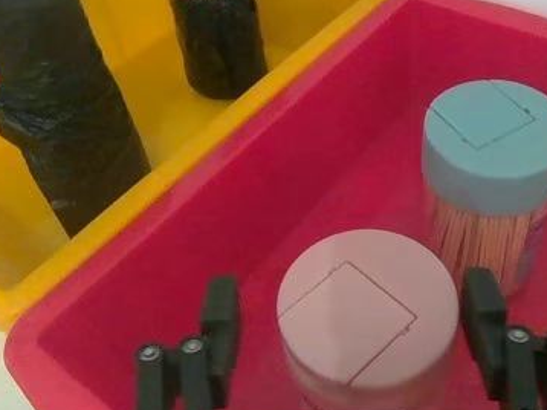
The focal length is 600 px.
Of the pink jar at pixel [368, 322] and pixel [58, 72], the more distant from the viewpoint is pixel [58, 72].
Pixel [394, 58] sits 29.0 centimeters from the camera.
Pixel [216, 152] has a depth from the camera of 22.6 centimeters.
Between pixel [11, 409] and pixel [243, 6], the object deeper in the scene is pixel [243, 6].
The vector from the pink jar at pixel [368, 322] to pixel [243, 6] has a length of 20.4 centimeters.
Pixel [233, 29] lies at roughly 31.2 centimeters from the camera.
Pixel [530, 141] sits 18.9 centimeters from the camera.
